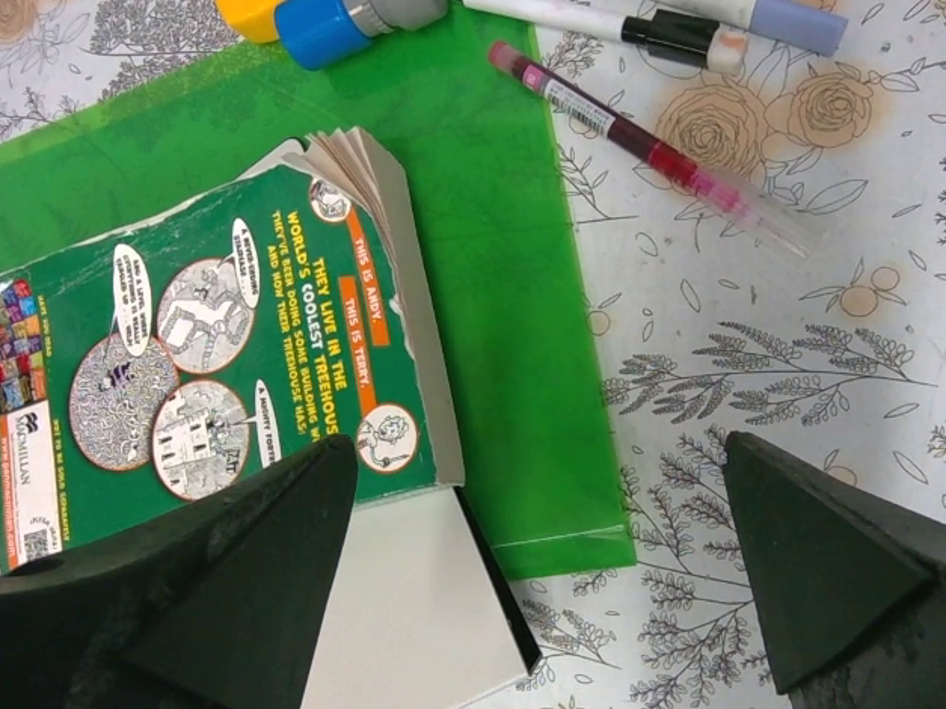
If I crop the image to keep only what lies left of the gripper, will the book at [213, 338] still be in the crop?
yes

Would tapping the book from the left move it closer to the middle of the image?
yes

